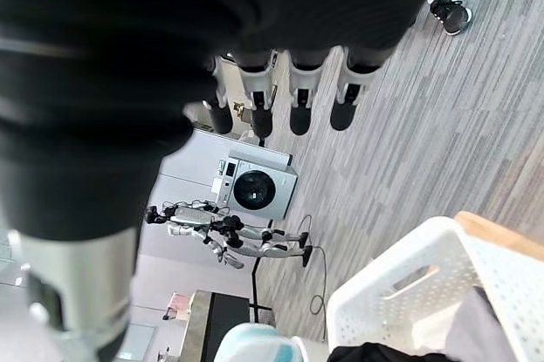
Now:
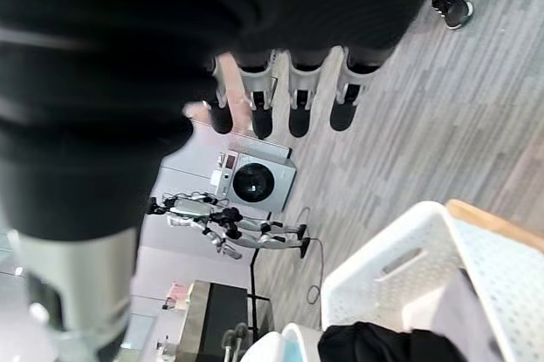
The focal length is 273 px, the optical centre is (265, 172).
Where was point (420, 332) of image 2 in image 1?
[434, 356]
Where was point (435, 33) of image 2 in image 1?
[434, 39]
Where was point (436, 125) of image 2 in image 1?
[438, 131]
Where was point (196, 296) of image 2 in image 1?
[198, 306]
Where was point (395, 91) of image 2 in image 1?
[396, 97]
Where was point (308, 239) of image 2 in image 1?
[310, 247]
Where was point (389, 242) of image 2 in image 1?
[398, 260]
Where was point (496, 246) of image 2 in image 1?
[513, 264]
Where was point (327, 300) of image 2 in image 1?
[333, 318]
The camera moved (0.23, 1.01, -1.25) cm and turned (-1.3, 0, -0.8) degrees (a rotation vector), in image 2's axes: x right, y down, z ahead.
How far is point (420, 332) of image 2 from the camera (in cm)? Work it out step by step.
In image 1: (434, 356)
Lens distortion: small
Without the rotation = (434, 356) rotated by (1.3, 0, 0.8) degrees = (429, 349)
Disparity in y = 349 - 332 = 17 px
Pixels from centre = 349 - 172 = 177 px
Depth = (focal length * move down - pixels from centre * move ahead) / disparity = (273 * 1.01 - 177 * (-1.25)) / 17 = (275.73 - (-221.25)) / 17 = 496.98 / 17 = 29.2 cm
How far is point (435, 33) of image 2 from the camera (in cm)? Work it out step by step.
In image 1: (434, 39)
Lens distortion: small
Without the rotation = (434, 39) rotated by (1.3, 0, 0.8) degrees = (438, 34)
Disparity in x = 438 - 435 = 3 px, too small to triangulate
Estimated depth ~ 101.7 cm
